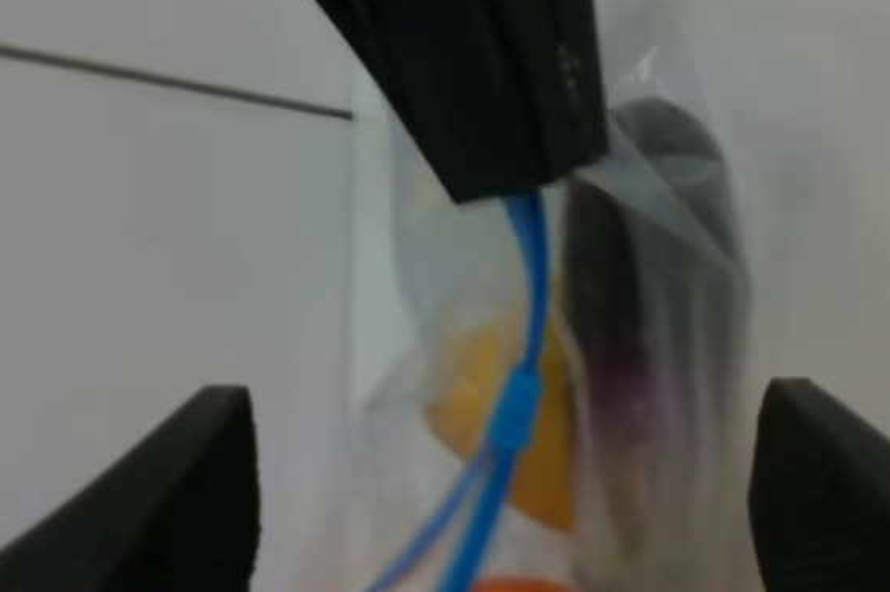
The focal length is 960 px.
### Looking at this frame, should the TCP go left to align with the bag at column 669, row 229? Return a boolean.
False

